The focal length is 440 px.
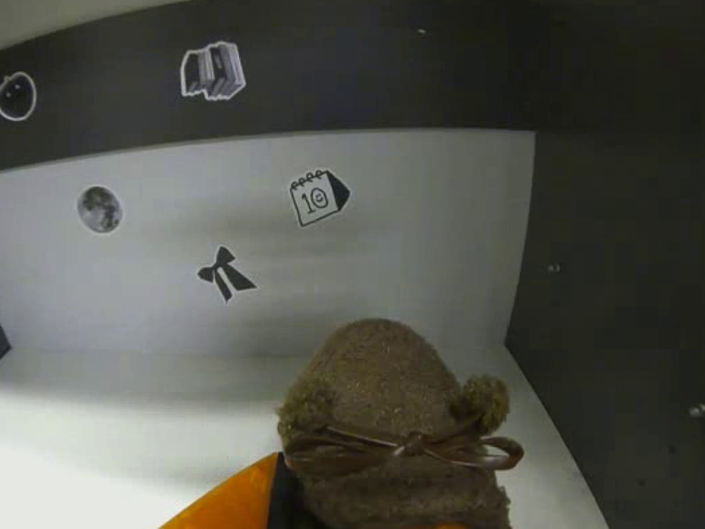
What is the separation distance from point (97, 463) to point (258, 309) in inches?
7.55

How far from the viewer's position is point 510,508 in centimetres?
21.1

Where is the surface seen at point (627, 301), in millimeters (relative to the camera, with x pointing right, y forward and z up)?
(150, 198, -22)

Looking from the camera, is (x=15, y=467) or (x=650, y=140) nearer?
(x=650, y=140)

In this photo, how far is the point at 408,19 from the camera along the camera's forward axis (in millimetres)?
254

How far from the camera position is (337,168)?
0.302 meters

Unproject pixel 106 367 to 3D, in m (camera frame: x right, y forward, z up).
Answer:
(-0.223, 0.339, -0.109)

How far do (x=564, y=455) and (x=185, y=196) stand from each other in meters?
0.346

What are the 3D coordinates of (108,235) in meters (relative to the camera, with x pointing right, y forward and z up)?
(-0.197, 0.307, 0.027)

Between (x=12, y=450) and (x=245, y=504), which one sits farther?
(x=12, y=450)

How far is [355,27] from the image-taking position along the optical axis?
0.255 m

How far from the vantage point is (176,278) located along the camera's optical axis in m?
0.331

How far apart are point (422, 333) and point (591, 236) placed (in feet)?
0.607

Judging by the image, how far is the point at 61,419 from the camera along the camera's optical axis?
0.266 meters

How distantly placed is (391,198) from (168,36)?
21.3cm

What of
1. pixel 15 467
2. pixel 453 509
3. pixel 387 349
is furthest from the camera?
pixel 15 467

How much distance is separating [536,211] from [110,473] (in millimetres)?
374

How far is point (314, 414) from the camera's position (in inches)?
4.75

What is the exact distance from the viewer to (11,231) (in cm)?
29.3

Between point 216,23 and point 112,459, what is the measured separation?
13.99 inches

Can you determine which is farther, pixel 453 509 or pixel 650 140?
pixel 650 140

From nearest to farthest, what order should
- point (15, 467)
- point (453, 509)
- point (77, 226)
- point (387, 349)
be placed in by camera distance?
point (453, 509)
point (387, 349)
point (15, 467)
point (77, 226)

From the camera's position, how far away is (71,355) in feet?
1.152
